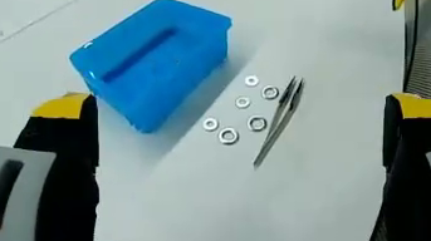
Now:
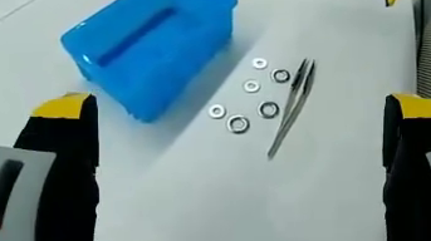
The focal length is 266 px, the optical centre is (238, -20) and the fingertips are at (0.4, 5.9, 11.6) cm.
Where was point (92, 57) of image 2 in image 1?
[97, 73]
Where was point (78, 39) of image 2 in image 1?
[86, 57]
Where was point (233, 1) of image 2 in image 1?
[228, 24]
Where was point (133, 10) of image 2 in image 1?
[137, 31]
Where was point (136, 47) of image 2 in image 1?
[138, 65]
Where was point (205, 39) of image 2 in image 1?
[202, 58]
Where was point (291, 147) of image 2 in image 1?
[278, 157]
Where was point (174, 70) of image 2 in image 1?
[172, 87]
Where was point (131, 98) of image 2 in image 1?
[133, 112]
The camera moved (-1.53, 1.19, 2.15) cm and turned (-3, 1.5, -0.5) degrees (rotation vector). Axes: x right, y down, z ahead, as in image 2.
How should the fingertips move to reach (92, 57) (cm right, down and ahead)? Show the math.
Same point in image 1: (97, 73)
Lens distortion: too large to triangulate
Depth: about 25.6 cm
Right of the camera: about -16.4 cm
Down from the camera: about 8.6 cm
From the fingertips = (right, down, depth) - fingertips = (-16.4, 8.6, 25.6) - (0.4, 5.9, 11.6) = (-16.8, 2.7, 14.0) cm
Between the fingers? no
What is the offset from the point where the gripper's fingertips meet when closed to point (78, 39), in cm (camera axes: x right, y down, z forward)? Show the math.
Same point in image 1: (86, 57)
Lens distortion: too large to triangulate
Depth: about 23.9 cm
Right of the camera: about -17.0 cm
Down from the camera: about 6.3 cm
From the fingertips = (right, down, depth) - fingertips = (-17.0, 6.3, 23.9) - (0.4, 5.9, 11.6) = (-17.4, 0.4, 12.3) cm
Between the fingers? no
